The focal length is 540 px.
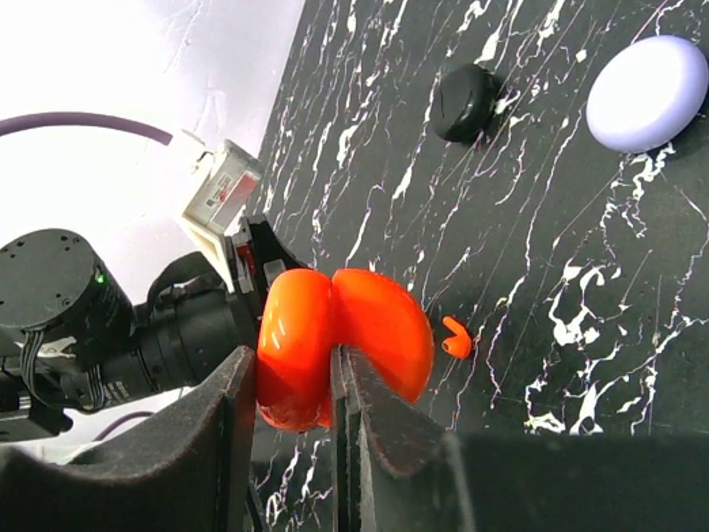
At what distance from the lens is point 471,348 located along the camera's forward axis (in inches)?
12.46

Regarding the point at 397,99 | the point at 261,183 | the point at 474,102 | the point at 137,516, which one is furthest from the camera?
the point at 261,183

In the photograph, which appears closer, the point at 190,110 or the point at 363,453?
the point at 363,453

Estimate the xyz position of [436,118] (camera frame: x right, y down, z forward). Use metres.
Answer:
(0.055, -0.098, 0.367)

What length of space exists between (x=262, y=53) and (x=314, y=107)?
0.182 m

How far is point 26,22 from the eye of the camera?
2.001 feet

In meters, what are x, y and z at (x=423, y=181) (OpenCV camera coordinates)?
(0.049, -0.061, 0.396)

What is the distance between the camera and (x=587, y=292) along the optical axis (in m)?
0.260

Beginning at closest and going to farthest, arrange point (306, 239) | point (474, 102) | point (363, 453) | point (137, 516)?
point (137, 516), point (363, 453), point (474, 102), point (306, 239)

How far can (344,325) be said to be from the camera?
15.0 cm

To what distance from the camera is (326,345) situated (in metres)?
0.139

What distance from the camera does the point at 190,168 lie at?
273mm

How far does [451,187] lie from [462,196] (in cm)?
1.3

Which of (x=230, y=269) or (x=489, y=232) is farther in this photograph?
(x=489, y=232)

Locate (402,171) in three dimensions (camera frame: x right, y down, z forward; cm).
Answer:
(3.7, -7.3, 42.2)

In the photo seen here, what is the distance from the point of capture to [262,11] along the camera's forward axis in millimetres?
709

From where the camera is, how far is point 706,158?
22.7 centimetres

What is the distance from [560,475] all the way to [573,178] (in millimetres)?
274

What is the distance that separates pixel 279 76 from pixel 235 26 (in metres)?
0.084

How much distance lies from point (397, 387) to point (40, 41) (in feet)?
2.227

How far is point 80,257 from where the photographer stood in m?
0.243

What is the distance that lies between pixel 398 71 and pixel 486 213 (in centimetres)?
18.9

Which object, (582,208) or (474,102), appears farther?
(474,102)
